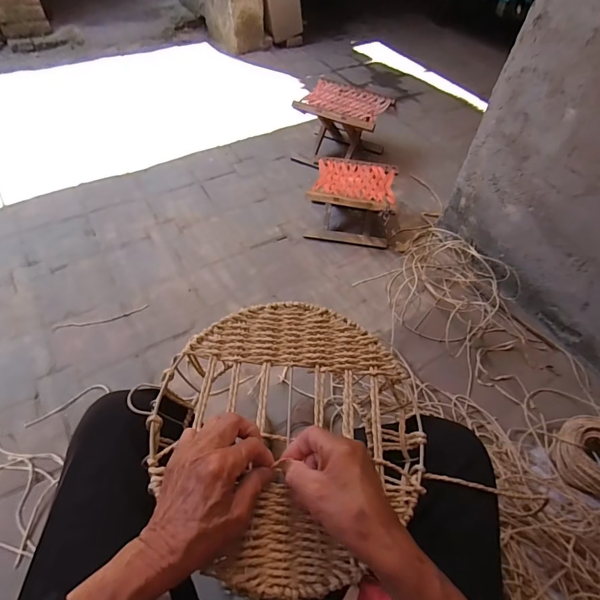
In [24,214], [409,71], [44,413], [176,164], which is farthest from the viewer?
[409,71]

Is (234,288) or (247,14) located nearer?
(234,288)

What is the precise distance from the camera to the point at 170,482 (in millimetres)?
332

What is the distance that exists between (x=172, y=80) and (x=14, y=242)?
146.9cm

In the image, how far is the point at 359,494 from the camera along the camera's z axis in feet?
1.00

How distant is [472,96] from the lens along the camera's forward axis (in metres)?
2.15

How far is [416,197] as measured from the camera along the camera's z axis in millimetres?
1558

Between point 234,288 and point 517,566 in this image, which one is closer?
point 517,566

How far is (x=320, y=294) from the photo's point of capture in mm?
1202

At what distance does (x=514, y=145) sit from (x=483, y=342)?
549mm

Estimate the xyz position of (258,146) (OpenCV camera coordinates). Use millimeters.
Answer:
(-180, -674, 1696)

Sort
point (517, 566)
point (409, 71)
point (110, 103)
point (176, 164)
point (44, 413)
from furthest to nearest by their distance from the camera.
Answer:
point (409, 71) → point (110, 103) → point (176, 164) → point (44, 413) → point (517, 566)

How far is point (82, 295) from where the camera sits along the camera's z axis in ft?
3.75

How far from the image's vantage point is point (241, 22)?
219.4 centimetres

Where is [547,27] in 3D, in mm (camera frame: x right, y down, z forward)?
(549, -605, 858)

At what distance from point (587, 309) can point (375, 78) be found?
71.92 inches

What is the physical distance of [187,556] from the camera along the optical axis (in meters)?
0.29

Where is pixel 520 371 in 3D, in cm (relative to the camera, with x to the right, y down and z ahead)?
(62.1, 20.1, 108.7)

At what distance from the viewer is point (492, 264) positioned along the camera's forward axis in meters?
1.24

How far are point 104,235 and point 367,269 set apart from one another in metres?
0.88

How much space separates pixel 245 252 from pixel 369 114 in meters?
0.72

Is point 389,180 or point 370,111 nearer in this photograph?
point 389,180

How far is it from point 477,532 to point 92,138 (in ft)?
7.19
